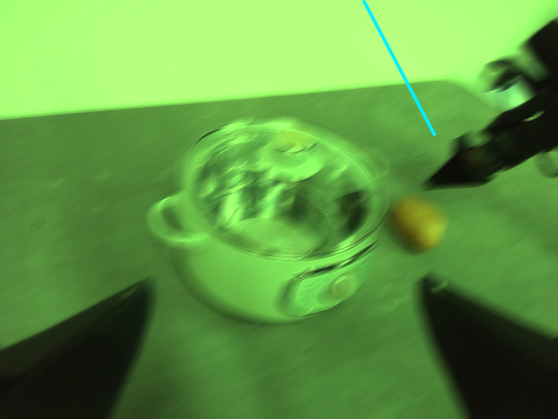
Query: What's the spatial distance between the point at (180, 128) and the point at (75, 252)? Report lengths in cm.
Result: About 31.6 centimetres.
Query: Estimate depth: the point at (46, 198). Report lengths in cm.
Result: About 56.8 centimetres.
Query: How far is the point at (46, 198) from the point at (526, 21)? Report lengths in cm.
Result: About 123.9 centimetres.
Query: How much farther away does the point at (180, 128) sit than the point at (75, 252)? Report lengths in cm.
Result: About 22.8 centimetres.
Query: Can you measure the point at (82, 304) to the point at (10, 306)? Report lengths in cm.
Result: About 7.5 centimetres.
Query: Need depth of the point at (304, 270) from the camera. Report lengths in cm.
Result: About 39.1 centimetres.
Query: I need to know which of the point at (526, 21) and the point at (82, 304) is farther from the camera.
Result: The point at (526, 21).
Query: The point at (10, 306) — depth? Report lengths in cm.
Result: About 44.6 centimetres.
